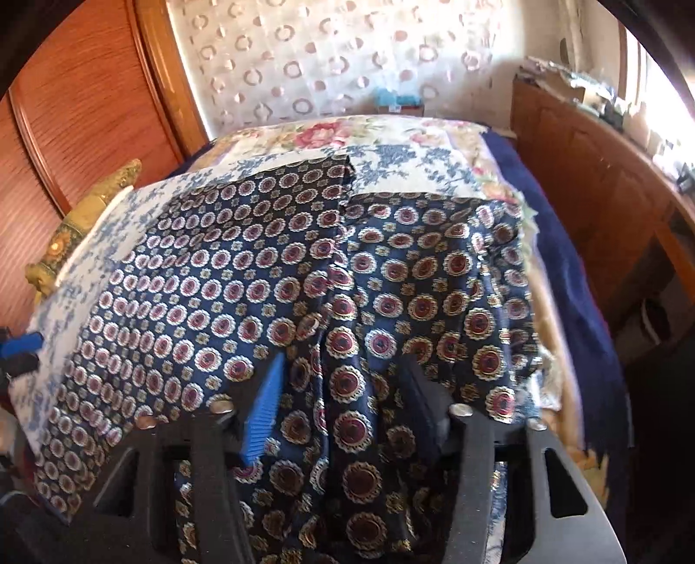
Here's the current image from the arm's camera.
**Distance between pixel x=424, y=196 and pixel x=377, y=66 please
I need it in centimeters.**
189.0 cm

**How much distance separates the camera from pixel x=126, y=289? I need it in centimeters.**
16.5 cm

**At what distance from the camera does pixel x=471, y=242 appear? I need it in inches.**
5.3 in

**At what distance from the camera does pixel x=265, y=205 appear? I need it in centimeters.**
18.5 cm

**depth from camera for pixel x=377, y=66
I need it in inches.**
53.5 in

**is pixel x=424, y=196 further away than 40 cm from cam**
no

